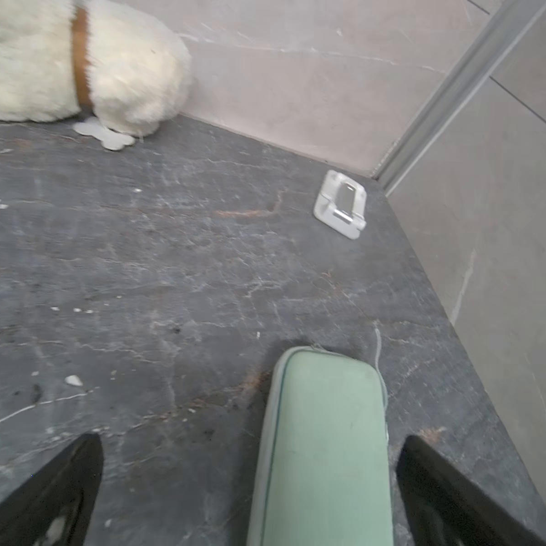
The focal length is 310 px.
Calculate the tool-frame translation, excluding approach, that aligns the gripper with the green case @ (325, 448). 1.5 inches to the right; 3.4 inches down
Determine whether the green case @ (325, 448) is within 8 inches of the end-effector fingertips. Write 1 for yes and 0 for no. 1
